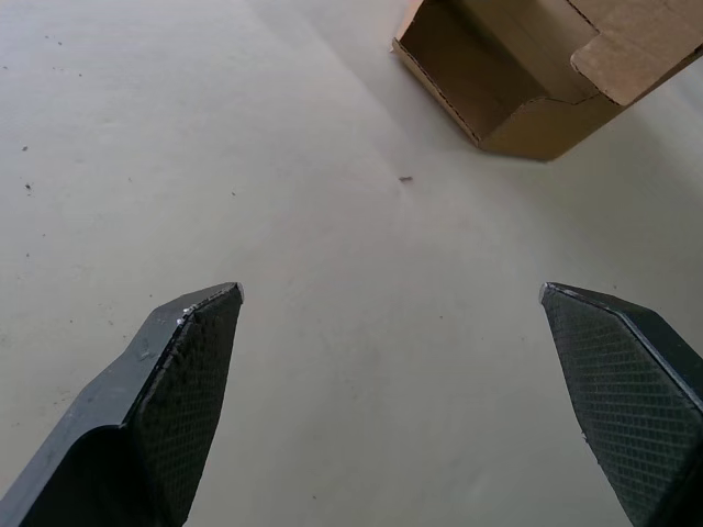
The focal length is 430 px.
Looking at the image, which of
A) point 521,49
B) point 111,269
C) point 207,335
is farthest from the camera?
point 521,49

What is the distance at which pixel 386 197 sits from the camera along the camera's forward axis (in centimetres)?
15.5

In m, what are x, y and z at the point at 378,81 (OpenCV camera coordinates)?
(0.011, -0.075, 0.180)

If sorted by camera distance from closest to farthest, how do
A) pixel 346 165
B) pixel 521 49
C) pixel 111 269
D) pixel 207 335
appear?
pixel 207 335
pixel 111 269
pixel 346 165
pixel 521 49

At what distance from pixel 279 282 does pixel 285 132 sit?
0.058 metres

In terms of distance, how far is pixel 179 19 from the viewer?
0.518ft

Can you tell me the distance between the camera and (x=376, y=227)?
0.147 meters

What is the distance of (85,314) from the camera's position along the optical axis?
4.16 inches

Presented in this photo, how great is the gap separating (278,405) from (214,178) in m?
0.072

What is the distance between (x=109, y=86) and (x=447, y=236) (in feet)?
0.402

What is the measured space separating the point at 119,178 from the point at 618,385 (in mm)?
132

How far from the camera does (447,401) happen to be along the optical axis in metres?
0.125

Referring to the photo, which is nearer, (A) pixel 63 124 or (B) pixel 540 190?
(A) pixel 63 124

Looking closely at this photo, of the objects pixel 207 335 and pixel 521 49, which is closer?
pixel 207 335

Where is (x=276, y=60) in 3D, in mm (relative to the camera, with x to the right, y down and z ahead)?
(-29, -77, 165)

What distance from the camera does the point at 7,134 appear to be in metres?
0.119

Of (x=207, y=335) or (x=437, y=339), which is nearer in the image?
(x=207, y=335)

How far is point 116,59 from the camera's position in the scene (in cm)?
14.1

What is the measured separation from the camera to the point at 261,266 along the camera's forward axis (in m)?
0.126

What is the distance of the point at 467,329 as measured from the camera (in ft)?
0.454

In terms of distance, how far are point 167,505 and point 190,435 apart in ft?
0.034

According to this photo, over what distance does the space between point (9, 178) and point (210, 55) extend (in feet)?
0.255

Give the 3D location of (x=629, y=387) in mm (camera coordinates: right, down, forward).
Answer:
(45, 20, 69)
